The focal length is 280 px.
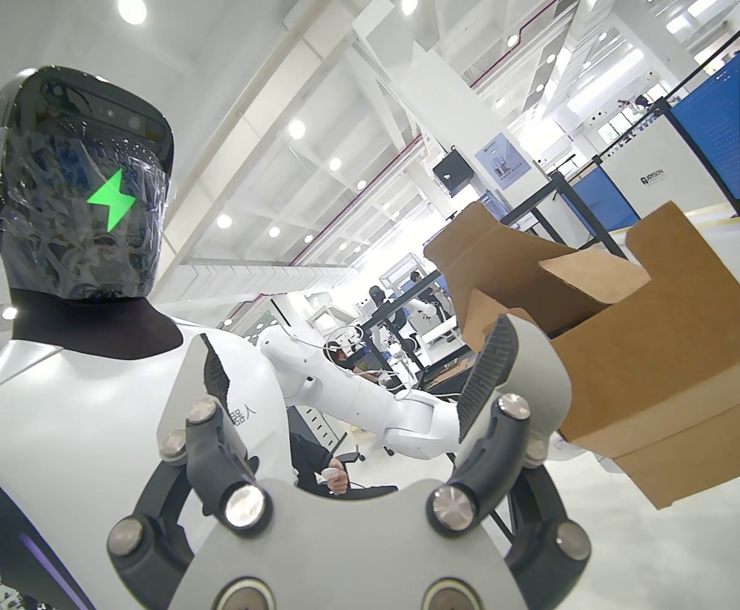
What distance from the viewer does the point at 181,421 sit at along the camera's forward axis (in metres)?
0.082

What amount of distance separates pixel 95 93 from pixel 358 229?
20.401ft

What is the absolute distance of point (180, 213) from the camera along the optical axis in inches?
148.74

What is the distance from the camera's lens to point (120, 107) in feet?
0.846

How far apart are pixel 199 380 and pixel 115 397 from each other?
0.650 ft

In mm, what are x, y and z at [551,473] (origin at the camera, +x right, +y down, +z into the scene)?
(371, 319, 528)

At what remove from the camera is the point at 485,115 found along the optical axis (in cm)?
342.2

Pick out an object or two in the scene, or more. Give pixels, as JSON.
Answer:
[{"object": "carton", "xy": [624, 357]}]

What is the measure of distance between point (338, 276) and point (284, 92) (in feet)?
12.510

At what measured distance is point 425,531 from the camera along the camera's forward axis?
54 millimetres

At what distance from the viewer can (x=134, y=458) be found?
0.204 m

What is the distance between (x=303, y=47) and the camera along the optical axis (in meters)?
3.006

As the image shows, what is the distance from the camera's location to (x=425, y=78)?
11.471 ft

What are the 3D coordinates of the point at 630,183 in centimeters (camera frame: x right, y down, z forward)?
(275.4, -126.8, 262.8)

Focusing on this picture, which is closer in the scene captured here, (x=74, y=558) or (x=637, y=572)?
(x=74, y=558)

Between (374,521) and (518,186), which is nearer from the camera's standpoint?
(374,521)

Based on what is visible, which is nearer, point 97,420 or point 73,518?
point 73,518

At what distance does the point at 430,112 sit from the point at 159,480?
4488mm
